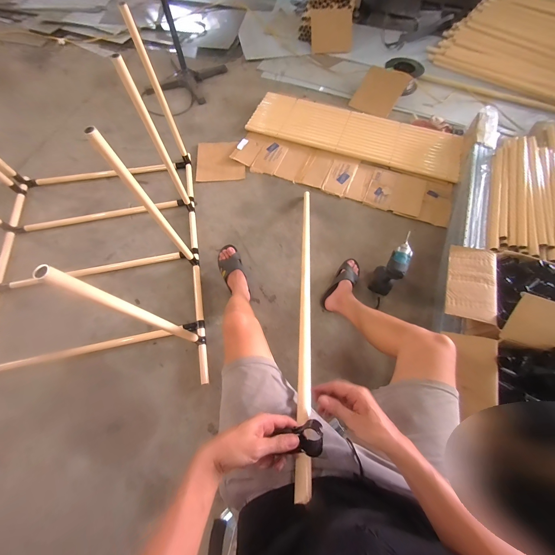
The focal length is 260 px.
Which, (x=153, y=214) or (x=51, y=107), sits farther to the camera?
(x=51, y=107)

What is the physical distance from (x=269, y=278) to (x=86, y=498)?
966 millimetres

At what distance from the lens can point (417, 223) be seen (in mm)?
1224

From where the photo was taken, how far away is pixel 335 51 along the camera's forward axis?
5.798 feet

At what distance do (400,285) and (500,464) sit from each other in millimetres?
605

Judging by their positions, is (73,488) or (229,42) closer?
(73,488)

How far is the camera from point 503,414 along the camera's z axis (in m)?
0.676

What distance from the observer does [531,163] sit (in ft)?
3.617

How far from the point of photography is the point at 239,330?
1.850ft

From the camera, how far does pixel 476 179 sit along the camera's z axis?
115.3 cm

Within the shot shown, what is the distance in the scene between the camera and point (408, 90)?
5.245ft

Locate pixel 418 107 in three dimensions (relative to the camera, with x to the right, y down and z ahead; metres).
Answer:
(0.907, -1.091, 1.641)

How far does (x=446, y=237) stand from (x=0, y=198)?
7.039 ft

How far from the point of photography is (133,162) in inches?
49.24

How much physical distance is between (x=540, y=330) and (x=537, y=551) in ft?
1.707

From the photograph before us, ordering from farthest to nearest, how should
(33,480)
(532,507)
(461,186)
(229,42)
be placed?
1. (229,42)
2. (461,186)
3. (33,480)
4. (532,507)

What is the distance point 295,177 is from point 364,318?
86.1cm

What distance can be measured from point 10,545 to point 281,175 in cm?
167.0

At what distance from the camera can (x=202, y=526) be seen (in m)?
0.334

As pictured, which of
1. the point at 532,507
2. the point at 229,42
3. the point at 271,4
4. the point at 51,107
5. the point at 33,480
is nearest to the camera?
the point at 532,507

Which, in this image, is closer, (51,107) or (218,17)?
(51,107)

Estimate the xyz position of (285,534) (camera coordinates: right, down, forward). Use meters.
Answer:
(0.012, 0.371, 0.370)

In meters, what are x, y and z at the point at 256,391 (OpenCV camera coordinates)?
(-0.042, 0.223, 0.501)
